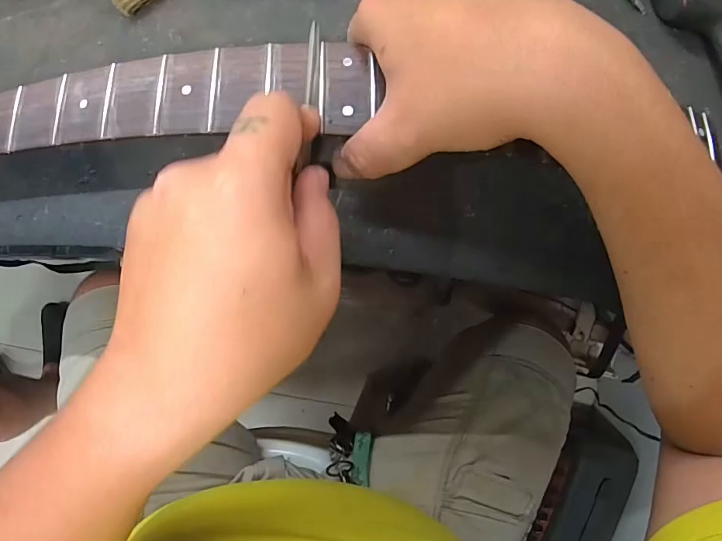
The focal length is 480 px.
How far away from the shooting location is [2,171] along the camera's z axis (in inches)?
10.69

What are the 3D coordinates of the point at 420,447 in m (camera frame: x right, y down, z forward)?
(0.067, 0.175, 0.464)

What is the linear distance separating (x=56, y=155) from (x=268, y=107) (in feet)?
0.629

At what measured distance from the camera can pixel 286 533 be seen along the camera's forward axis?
0.999 ft

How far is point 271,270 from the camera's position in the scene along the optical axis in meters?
0.161

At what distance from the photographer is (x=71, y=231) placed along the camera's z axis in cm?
26.6

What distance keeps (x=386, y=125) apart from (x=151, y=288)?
12.3cm

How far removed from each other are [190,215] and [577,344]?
62.7 centimetres

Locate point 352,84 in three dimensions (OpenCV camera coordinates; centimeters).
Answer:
(0.1, -9.5, 23.2)

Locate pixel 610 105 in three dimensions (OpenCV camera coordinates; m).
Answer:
(0.095, -0.062, 0.151)

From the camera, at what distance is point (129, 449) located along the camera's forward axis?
166mm

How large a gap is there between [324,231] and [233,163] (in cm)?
5.4

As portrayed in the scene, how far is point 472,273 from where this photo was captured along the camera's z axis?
0.255 m

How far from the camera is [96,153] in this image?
0.267m

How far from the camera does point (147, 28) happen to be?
0.275 meters

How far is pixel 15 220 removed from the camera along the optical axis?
10.51 inches
